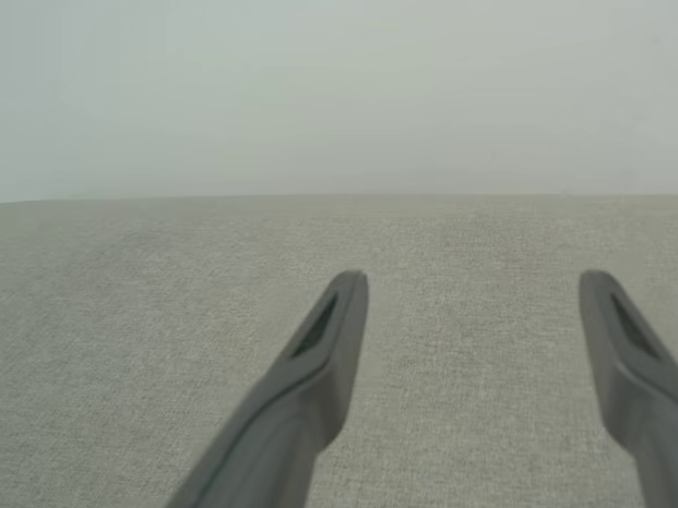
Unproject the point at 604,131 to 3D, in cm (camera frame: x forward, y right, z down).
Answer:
(57.9, 31.0, -14.8)

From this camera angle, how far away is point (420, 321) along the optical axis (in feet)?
1.110

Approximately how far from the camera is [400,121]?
668 mm

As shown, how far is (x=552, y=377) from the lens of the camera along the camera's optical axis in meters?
0.275

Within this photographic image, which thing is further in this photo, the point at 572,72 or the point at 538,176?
the point at 538,176

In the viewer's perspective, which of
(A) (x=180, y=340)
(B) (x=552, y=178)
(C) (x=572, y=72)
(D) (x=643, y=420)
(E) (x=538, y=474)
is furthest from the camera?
(B) (x=552, y=178)

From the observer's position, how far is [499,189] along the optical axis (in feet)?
2.192

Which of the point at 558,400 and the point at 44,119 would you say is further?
the point at 44,119

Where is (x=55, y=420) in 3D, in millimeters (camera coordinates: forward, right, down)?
(341, -157, 94)

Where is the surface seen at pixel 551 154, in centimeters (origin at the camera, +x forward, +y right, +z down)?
(61.9, 25.9, -12.5)

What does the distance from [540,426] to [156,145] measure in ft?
2.354

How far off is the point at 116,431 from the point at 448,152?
486mm

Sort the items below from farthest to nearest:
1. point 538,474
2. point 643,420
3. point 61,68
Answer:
point 61,68
point 538,474
point 643,420

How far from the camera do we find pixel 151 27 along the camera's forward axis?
2.384 feet

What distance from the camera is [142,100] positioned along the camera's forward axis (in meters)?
0.796

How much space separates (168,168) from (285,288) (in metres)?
0.511

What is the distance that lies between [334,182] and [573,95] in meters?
0.336

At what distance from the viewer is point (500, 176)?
2.158 feet

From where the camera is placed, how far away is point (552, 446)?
0.242 metres

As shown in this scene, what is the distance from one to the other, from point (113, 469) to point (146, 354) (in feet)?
0.276

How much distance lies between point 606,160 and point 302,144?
39.3cm

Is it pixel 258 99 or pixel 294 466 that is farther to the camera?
pixel 258 99

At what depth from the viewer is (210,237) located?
0.499 metres
